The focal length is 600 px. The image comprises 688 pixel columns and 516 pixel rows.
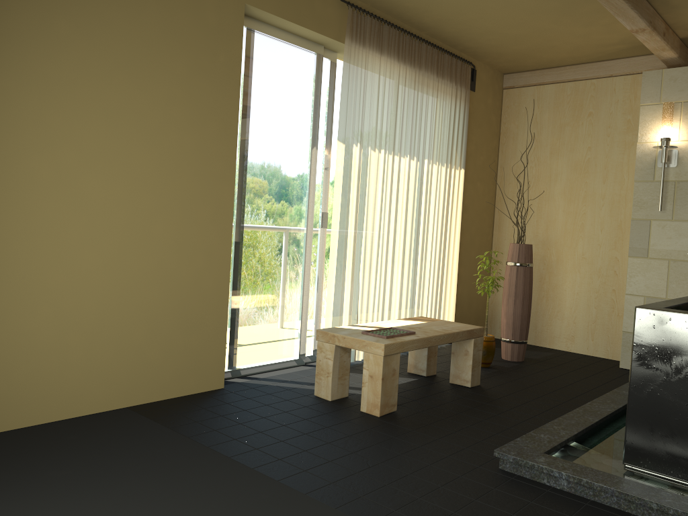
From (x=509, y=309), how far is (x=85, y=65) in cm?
360

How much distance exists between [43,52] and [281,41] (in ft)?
5.48

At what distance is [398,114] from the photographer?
15.3 feet

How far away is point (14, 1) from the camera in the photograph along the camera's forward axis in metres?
2.61

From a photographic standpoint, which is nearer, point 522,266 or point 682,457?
point 682,457

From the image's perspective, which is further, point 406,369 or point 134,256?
point 406,369

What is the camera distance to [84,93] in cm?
287

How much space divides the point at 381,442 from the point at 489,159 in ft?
12.3

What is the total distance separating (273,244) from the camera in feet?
13.4

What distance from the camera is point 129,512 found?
204cm

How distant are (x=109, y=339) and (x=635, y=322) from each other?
2.52 m

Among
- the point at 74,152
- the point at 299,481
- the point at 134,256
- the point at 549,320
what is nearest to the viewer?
the point at 299,481

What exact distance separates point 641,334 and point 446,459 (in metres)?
1.02

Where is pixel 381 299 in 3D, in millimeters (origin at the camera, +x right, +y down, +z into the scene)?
(292, 394, 4658)

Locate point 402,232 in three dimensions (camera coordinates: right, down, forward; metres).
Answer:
(0.47, -0.14, 4.82)

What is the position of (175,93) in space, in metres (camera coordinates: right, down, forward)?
(-0.92, -0.84, 3.24)

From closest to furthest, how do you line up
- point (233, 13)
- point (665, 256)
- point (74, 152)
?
point (74, 152)
point (233, 13)
point (665, 256)

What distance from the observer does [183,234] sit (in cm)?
333

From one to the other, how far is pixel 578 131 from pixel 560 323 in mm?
1788

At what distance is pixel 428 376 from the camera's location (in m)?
4.23

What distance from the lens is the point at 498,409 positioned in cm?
353

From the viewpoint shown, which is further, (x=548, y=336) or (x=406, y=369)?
(x=548, y=336)

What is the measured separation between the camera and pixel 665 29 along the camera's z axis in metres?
4.34
